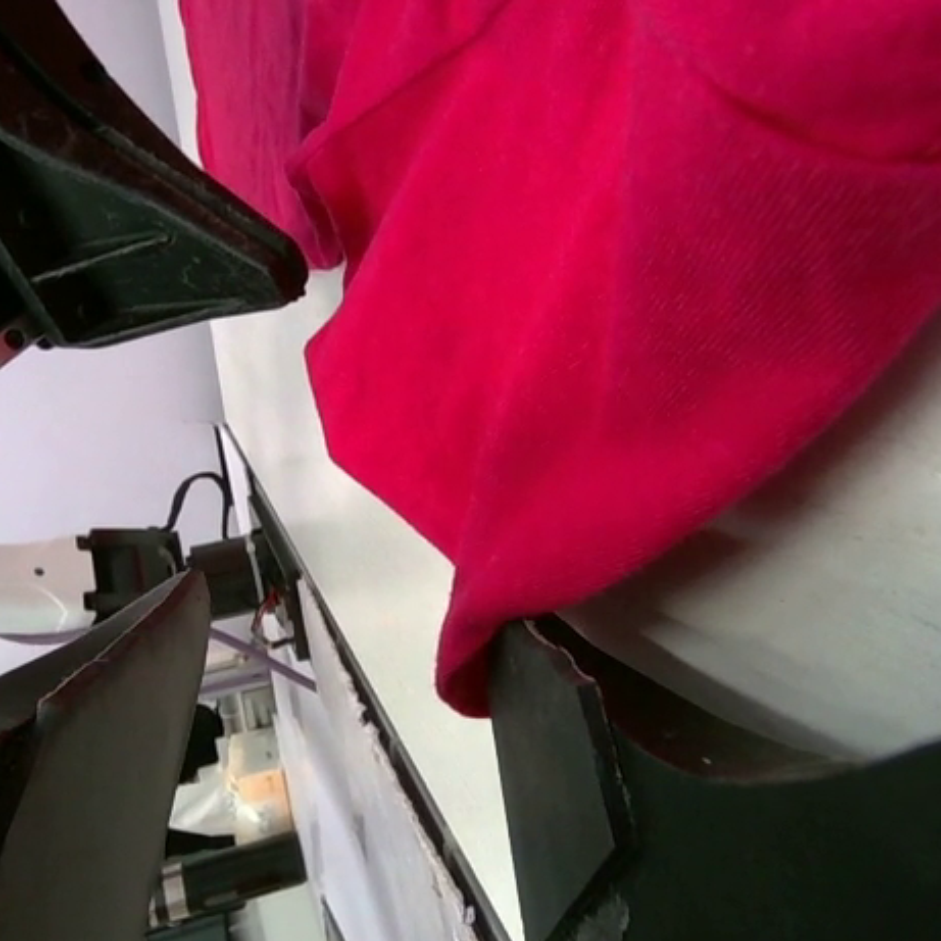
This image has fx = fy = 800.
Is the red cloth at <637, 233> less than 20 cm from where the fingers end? yes
